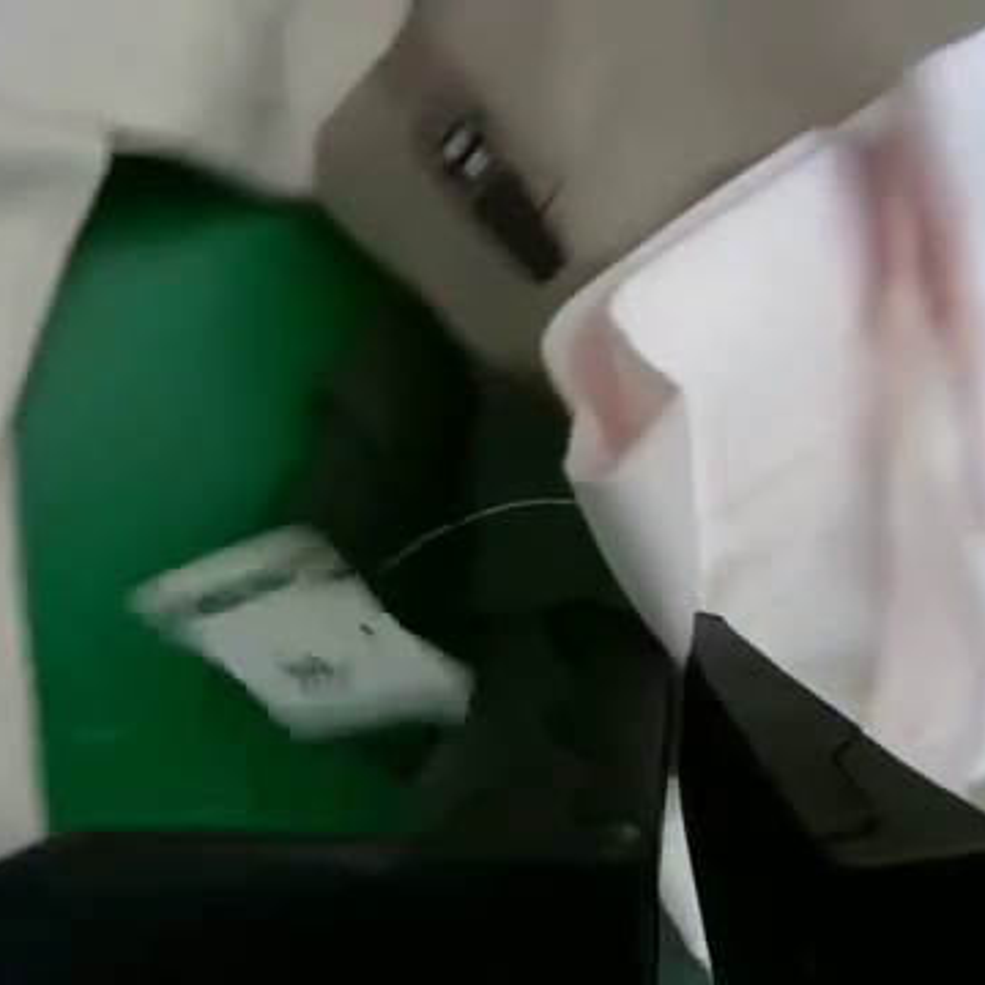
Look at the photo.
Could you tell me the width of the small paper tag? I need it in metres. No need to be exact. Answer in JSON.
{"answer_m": 0.03}
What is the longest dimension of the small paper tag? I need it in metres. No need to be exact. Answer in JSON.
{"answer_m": 0.05}
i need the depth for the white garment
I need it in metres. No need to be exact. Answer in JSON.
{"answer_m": 0.15}
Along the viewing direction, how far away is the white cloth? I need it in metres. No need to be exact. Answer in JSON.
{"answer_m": 0.17}
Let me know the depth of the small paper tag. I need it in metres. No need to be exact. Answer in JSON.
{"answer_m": 0.16}
